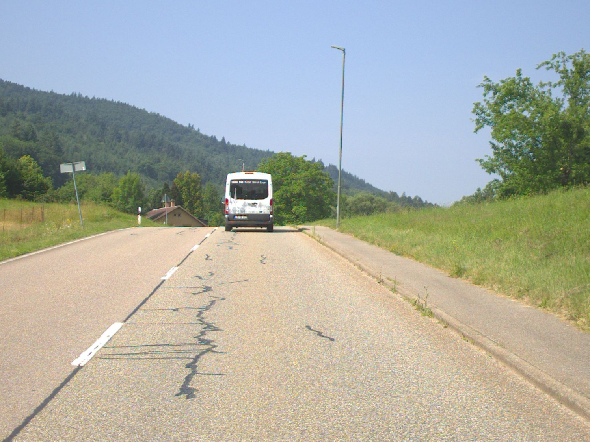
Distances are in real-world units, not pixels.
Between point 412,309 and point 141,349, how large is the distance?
5.38m

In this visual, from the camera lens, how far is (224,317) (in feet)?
56.5

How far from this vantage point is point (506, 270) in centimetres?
2206

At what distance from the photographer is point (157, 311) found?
58.9 feet

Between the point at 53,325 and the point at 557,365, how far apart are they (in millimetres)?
6715

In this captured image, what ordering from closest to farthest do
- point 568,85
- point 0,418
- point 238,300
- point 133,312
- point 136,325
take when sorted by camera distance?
point 0,418 < point 136,325 < point 133,312 < point 238,300 < point 568,85

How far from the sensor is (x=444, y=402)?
10.2m

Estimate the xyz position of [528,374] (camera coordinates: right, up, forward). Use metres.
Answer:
(1.95, -1.27, 11.31)

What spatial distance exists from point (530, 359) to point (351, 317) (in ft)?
17.1

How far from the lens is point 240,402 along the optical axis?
33.2 feet

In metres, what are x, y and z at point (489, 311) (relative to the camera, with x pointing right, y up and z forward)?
(2.45, -1.13, 17.09)

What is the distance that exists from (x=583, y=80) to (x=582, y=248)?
33.4 meters

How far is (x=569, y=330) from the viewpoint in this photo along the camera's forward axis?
14.7 meters

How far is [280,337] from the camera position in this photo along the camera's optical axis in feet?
48.1

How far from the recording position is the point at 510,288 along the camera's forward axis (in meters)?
20.4

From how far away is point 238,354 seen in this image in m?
13.2

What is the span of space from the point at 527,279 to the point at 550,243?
3533 millimetres

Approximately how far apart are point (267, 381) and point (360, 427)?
2.27 metres

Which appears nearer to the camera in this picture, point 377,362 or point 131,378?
point 131,378

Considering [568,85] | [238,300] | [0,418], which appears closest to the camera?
[0,418]

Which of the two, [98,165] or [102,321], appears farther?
[98,165]

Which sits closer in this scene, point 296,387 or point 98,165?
point 296,387

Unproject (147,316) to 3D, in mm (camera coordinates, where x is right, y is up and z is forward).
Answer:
(-1879, -1210, 17252)
